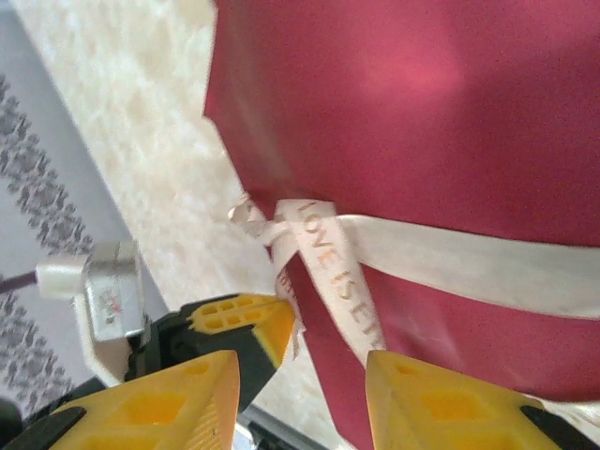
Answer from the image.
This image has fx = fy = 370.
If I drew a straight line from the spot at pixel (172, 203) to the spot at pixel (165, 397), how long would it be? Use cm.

approx. 38.5 cm

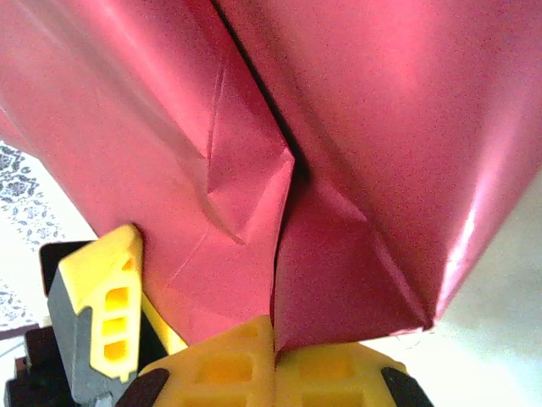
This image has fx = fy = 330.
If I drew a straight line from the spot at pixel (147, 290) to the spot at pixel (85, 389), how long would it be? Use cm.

approx. 4.7 cm

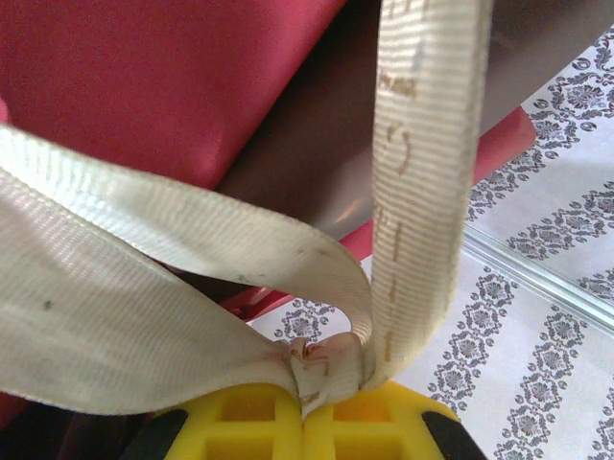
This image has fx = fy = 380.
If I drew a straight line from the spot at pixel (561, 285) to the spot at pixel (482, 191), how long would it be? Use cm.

approx. 25.0 cm

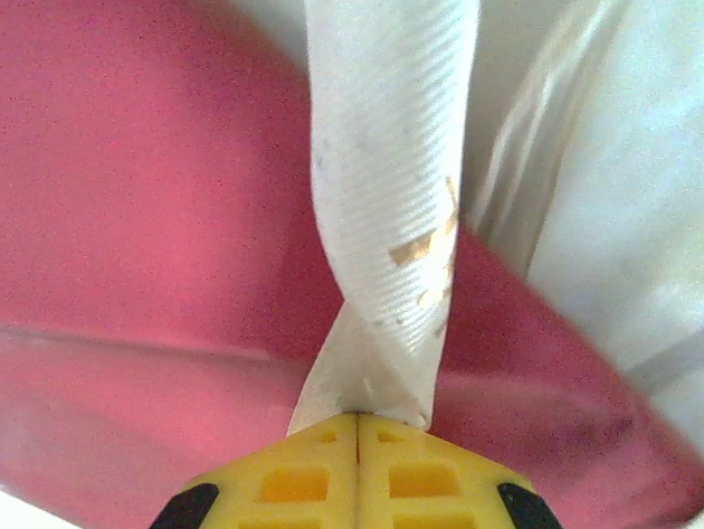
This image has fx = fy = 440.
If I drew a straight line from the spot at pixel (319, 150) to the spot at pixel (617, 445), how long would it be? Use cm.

approx. 10.3 cm

